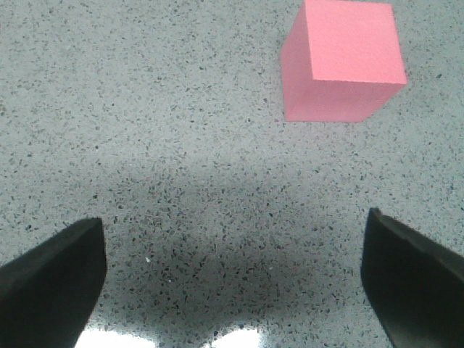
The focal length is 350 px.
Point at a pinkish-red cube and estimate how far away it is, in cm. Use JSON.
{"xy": [342, 61], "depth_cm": 21.4}
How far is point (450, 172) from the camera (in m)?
0.27
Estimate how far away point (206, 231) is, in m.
0.23
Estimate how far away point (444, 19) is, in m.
0.31
